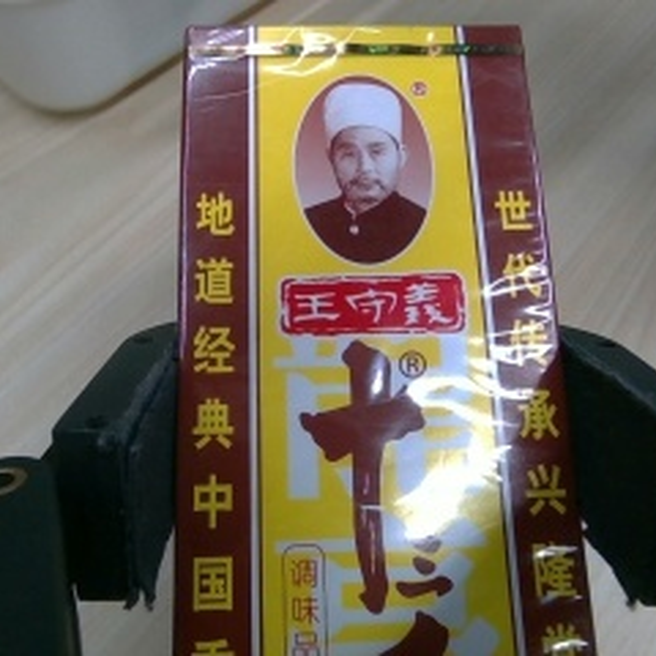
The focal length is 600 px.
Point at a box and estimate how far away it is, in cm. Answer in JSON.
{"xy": [381, 539], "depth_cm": 7.2}
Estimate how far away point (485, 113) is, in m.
0.09
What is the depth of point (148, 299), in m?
0.18
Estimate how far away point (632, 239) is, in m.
0.20
